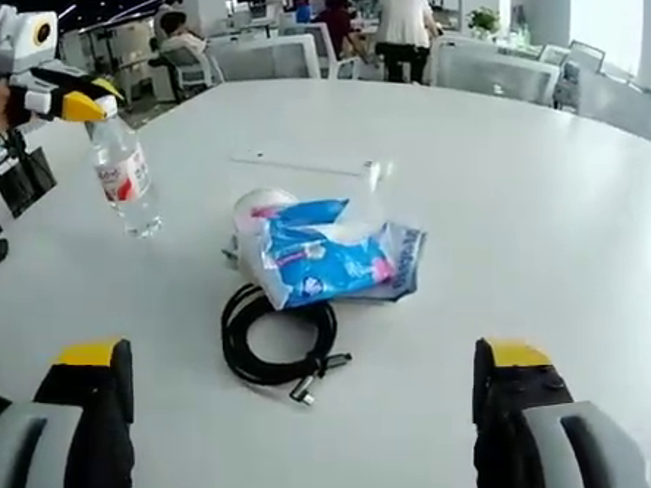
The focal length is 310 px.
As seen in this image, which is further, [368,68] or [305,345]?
[368,68]

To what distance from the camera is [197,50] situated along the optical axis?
2.28 metres

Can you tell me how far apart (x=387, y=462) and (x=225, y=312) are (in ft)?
0.66

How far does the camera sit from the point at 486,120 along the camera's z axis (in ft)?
2.19

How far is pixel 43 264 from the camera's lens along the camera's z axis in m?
0.36

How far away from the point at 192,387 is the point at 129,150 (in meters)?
0.25

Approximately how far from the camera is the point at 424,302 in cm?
31.0

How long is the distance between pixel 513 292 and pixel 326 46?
2.23m

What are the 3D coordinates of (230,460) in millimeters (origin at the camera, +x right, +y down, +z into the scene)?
(-70, 179, 199)

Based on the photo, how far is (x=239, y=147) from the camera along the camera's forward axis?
0.60 metres

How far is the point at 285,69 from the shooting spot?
103.9cm

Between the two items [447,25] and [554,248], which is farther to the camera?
[447,25]

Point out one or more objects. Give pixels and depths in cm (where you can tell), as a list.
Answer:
- clear water bottle (123,179)
- coiled black cable (273,348)
- counter (563,216): 39.0 cm
- long white power strip (307,161): 53.8 cm

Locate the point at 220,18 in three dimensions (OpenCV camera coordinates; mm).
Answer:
(-1646, -3641, 3859)

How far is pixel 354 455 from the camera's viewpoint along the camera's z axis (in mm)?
204

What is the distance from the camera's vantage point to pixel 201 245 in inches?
15.28

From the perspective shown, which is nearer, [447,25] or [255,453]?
[255,453]

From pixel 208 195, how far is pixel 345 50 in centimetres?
231.5
